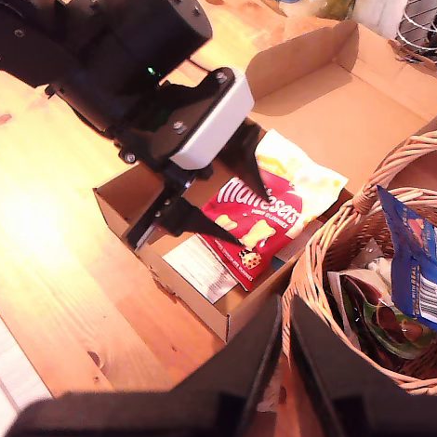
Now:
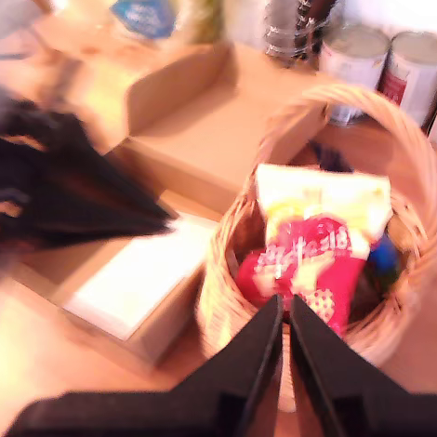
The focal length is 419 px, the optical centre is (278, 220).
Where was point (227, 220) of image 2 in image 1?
[330, 227]
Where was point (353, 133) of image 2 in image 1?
out of view
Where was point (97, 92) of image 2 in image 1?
[214, 47]
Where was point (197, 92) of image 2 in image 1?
[314, 71]
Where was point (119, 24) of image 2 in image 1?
out of view
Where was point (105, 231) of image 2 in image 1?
moved
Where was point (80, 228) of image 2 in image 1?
moved
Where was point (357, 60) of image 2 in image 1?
out of view
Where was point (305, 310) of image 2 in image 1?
on the gripper
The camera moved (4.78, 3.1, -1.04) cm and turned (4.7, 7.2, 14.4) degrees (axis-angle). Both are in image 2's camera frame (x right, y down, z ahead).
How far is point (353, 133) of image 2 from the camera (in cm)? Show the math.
In image 1: out of view, so can't triangulate
Estimated depth ≈ 67.3 cm
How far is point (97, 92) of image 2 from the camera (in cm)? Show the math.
In image 1: (214, 47)
Lens distortion: small
Without the rotation = (214, 47) rotated by (-4.7, -7.2, -14.4) degrees = (124, 108)
Disparity in x = 124 - 97 = 27 px
Pixels from centre = 124 - 278 = -154 px
Depth = (focal length · move right - pixels from centre · move ahead) / disparity = (419 · 4.78 - (-154) · (-1.04)) / 27 = (2002.82 - 160.16) / 27 = 1842.66 / 27 = 68.2 cm
